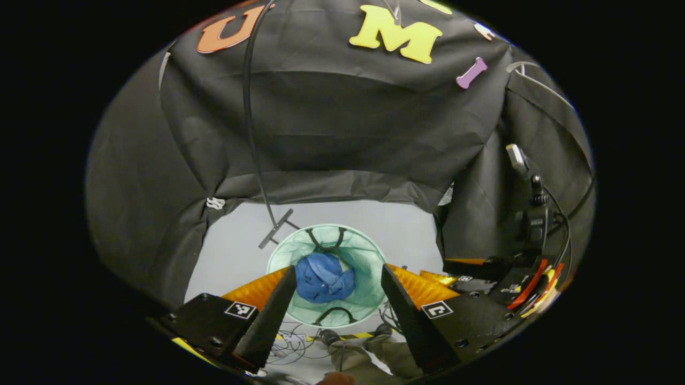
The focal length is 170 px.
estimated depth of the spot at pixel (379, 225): 99.6 cm
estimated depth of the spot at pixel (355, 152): 71.0 cm
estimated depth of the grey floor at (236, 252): 74.6 cm
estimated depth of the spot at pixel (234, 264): 70.3 cm
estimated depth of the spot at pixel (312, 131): 58.6 cm
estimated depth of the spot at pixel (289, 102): 46.4 cm
